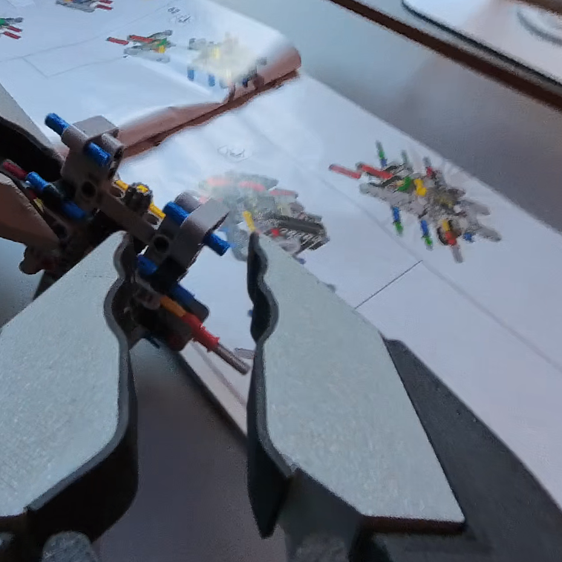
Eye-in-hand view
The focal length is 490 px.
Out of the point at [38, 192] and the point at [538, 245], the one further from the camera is the point at [538, 245].
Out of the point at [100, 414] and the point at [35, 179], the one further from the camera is the point at [35, 179].
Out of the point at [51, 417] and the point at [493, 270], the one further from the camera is the point at [493, 270].
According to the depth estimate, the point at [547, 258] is 27 centimeters from the camera.
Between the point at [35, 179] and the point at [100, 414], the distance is 12 centimeters.
